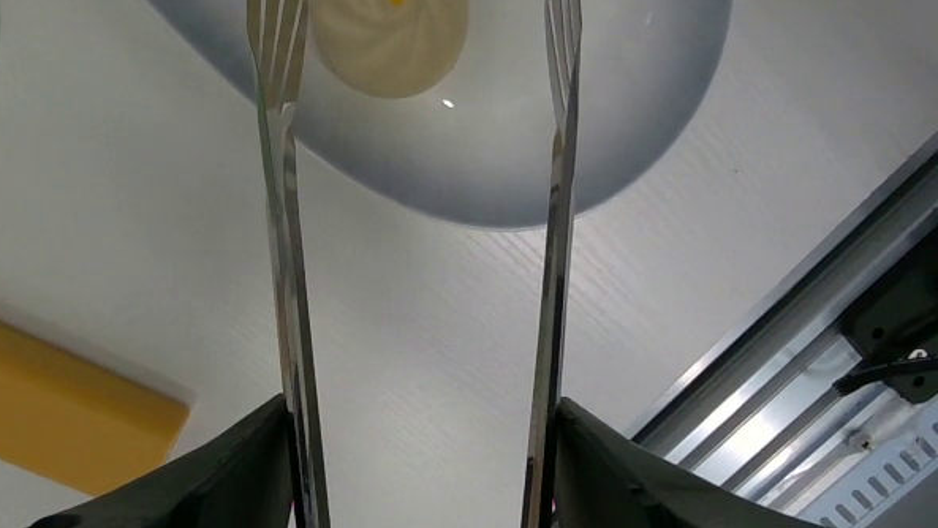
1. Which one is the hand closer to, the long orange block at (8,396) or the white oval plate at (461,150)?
white oval plate
